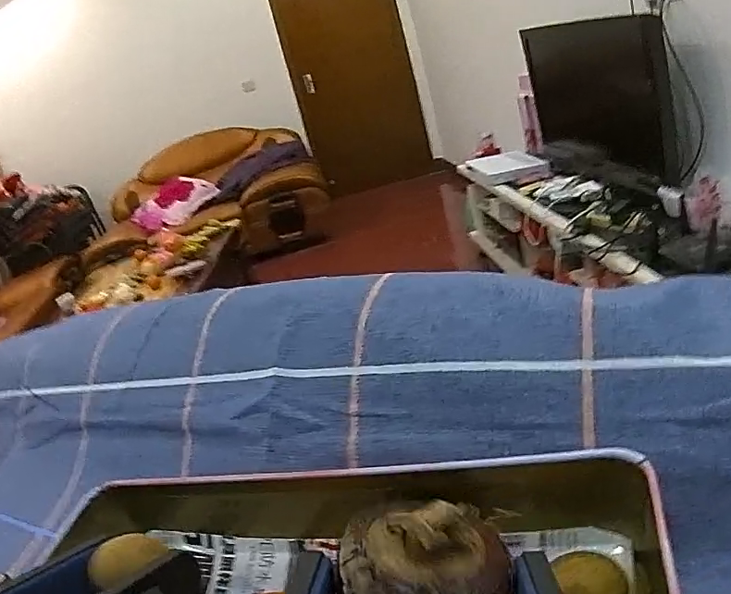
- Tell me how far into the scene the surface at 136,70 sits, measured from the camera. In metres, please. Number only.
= 3.814
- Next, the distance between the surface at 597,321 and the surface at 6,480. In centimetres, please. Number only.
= 35.4
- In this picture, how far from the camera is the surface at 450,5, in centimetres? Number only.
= 298.9
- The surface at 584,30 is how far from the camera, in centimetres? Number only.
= 140.2
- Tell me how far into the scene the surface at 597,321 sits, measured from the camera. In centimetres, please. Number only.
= 18.7
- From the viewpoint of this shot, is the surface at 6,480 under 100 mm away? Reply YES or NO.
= NO
